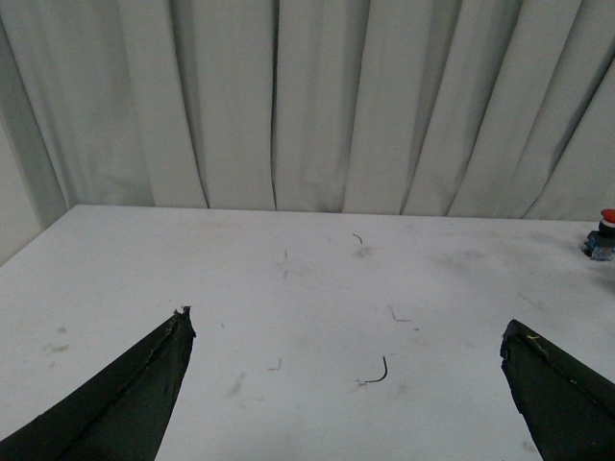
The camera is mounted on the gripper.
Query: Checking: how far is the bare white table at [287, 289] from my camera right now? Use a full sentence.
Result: Relative to the camera, the bare white table at [287, 289] sits at a depth of 51.6 cm.
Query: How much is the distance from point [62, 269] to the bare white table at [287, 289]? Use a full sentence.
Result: In the real scene, point [62, 269] and the bare white table at [287, 289] are separated by 32.1 cm, point to point.
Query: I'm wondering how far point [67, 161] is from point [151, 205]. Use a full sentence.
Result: A string stretched from point [151, 205] to point [67, 161] would measure 14.9 cm.
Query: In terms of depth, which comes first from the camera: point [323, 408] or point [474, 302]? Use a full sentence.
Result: Comparing how far point [323, 408] and point [474, 302] are from the camera, the nearer is point [323, 408].
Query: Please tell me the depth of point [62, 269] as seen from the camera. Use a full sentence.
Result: From where the picture was taken, point [62, 269] is about 53.7 cm away.
